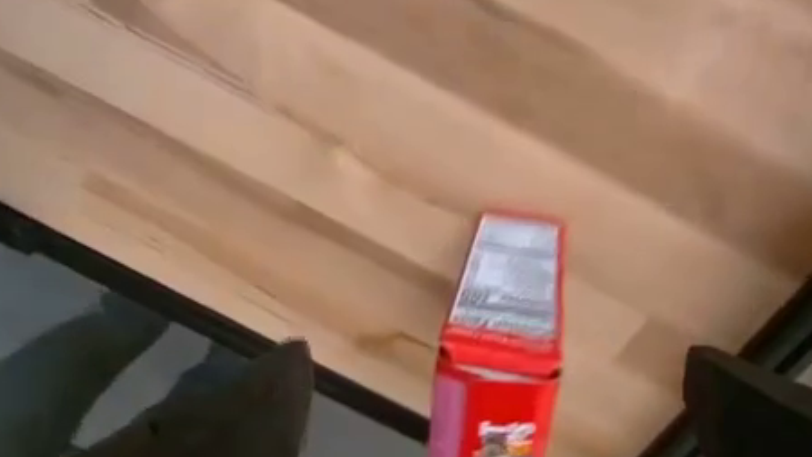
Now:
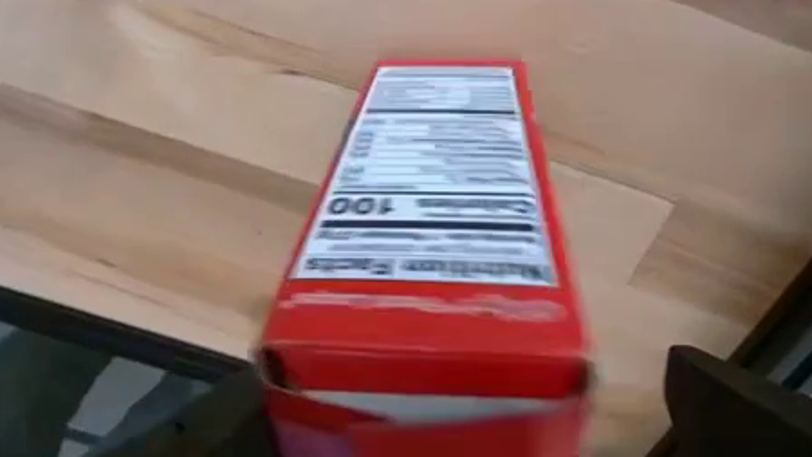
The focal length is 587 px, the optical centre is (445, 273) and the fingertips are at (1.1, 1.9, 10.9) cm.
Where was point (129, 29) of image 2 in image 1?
[342, 164]
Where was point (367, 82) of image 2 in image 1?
[476, 218]
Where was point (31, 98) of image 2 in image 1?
[264, 187]
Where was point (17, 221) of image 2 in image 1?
[214, 254]
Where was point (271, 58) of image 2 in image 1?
[422, 193]
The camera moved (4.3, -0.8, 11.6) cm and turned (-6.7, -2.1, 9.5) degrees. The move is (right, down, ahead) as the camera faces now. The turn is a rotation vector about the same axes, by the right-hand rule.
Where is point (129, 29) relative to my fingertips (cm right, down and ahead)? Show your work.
Same point in image 1: (342, 164)
Lens distortion: small
Without the rotation = (342, 164) rotated by (6.7, 2.1, -9.5) degrees = (339, 110)
Disparity in x = 339 - 129 = 210 px
Pixels from centre = 339 - 445 = -106 px
Depth = (focal length · move right - pixels from centre · move ahead) / disparity = (587 · 4.3 - (-106) · 11.6) / 210 = (2524.1 - (-1229.6)) / 210 = 3753.7 / 210 = 17.9 cm
Right of the camera ≈ -9.8 cm
Down from the camera ≈ -7.5 cm
Offset = (right, down, depth) - fingertips = (-9.8, -7.5, 17.9) - (1.1, 1.9, 10.9) = (-10.9, -9.4, 7.0) cm
Between the fingers? no
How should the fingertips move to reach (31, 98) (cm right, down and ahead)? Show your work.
Same point in image 1: (264, 187)
Lens distortion: small
Without the rotation = (264, 187) rotated by (6.7, 2.1, -9.5) degrees = (266, 147)
Disparity in x = 266 - 31 = 235 px
Pixels from centre = 266 - 445 = -179 px
Depth = (focal length · move right - pixels from centre · move ahead) / disparity = (587 · 4.3 - (-179) · 11.6) / 235 = (2524.1 - (-2076.4)) / 235 = 4600.5 / 235 = 19.6 cm
Right of the camera ≈ -14.0 cm
Down from the camera ≈ -5.9 cm
Offset = (right, down, depth) - fingertips = (-14.0, -5.9, 19.6) - (1.1, 1.9, 10.9) = (-15.1, -7.8, 8.7) cm
Between the fingers? no
